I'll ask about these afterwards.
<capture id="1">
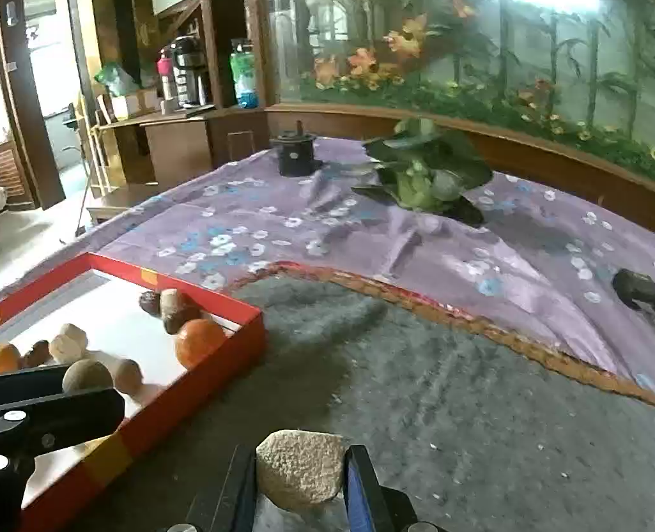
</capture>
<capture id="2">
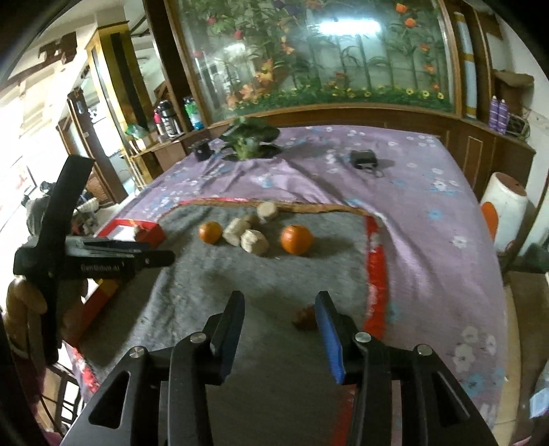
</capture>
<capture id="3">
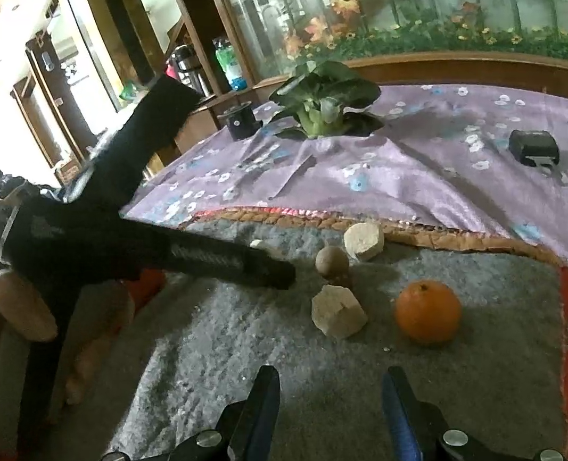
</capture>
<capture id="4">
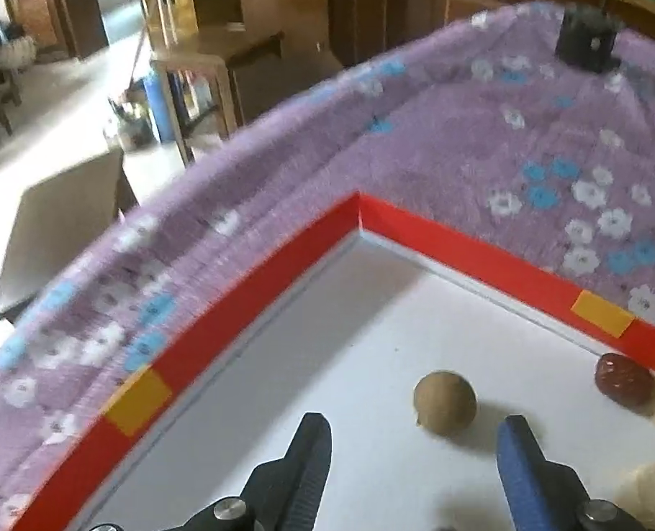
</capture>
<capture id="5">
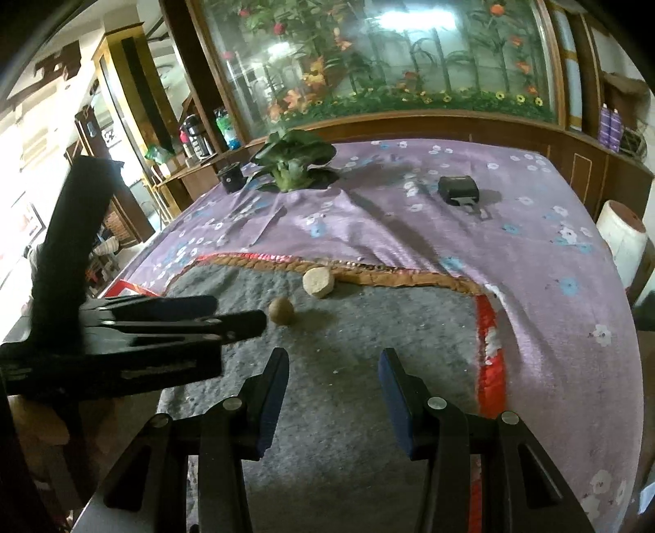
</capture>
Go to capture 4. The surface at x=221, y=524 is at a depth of 7.1 cm.
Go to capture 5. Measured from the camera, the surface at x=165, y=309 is 16.3 cm away.
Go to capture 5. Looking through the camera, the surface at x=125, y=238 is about 304.7 cm away.
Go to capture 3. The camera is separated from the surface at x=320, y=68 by 39.9 cm.
